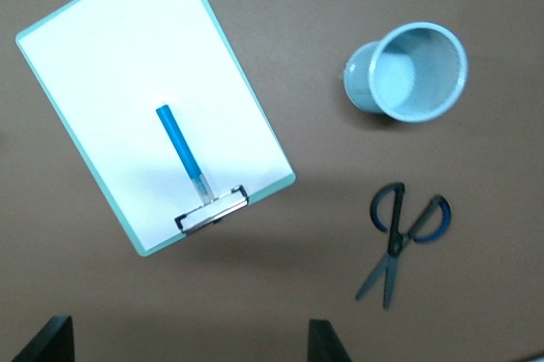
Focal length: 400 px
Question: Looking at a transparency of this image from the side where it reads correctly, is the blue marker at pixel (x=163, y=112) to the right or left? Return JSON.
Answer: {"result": "left"}

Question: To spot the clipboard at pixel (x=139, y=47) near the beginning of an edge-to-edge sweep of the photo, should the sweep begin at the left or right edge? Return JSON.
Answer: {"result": "left"}

